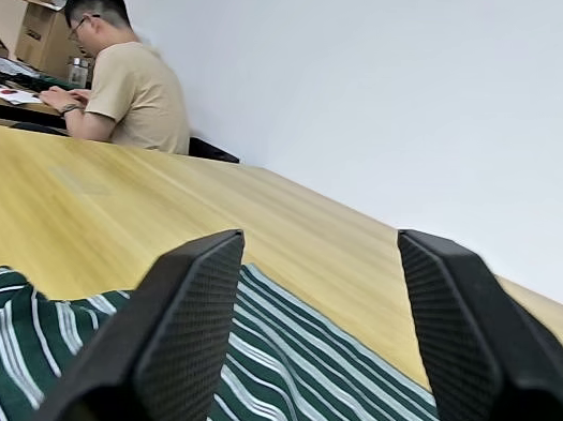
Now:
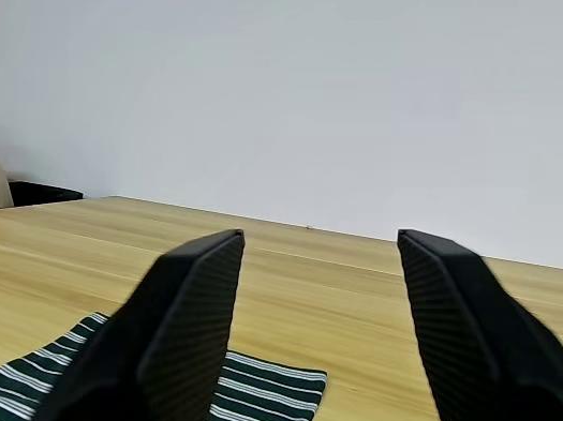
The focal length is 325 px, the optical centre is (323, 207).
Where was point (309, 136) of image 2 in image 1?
[479, 151]
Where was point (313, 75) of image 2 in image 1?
[506, 84]
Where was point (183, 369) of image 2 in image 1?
on the gripper
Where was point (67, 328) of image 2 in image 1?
hidden
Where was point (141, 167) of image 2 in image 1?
[295, 147]
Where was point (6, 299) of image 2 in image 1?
[179, 231]
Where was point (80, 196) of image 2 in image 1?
[237, 161]
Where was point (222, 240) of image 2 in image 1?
on the gripper
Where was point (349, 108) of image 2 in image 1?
[541, 128]
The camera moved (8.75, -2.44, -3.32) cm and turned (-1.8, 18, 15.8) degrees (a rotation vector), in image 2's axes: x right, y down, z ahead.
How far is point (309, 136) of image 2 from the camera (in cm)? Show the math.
Same point in image 1: (479, 151)
Lens distortion: small
Corrected for the turn = (479, 151) rotated by (1.8, -18, -15.8) degrees = (348, 122)
Parallax in x = 348 − 309 = 39 px
Pixels from centre = 348 − 323 = 25 px
Depth = (focal length × move right − pixels from centre × move ahead) / parallax = (325 × 8.75 − 25 × (-3.32)) / 39 = (2843.75 − (-83)) / 39 = 2926.75 / 39 = 75.0 cm
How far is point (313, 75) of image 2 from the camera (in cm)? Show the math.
Same point in image 1: (506, 84)
Lens distortion: small
Corrected for the turn = (506, 84) rotated by (1.8, -18, -15.8) degrees = (354, 57)
Parallax in x = 354 − 313 = 41 px
Pixels from centre = 354 − 323 = 31 px
Depth = (focal length × move right − pixels from centre × move ahead) / parallax = (325 × 8.75 − 31 × (-3.32)) / 41 = (2843.75 − (-102.92)) / 41 = 2946.67 / 41 = 71.9 cm
